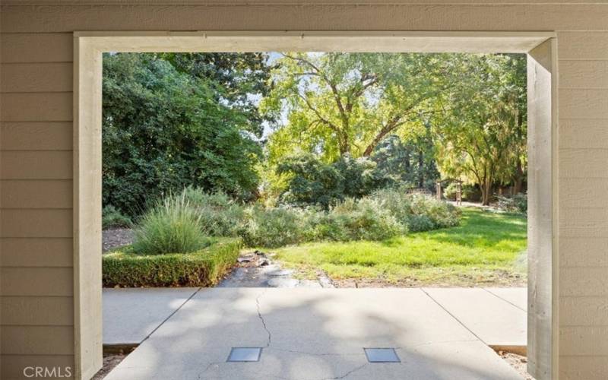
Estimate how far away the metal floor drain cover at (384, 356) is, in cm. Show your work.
Edge pixels: (365, 355), (398, 355)
Physical size ≈ 21.6 cm
Size in the image = 398 - 365 = 33 px
Focal length ≈ 340 px
Depth = focal length × physical size / size in the image = 340 × 21.6 / 33 = 222.5 cm
